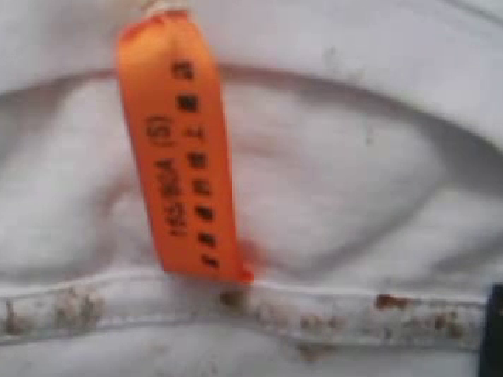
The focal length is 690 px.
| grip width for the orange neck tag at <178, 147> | 0.014 m. |
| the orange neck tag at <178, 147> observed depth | 0.096 m. |
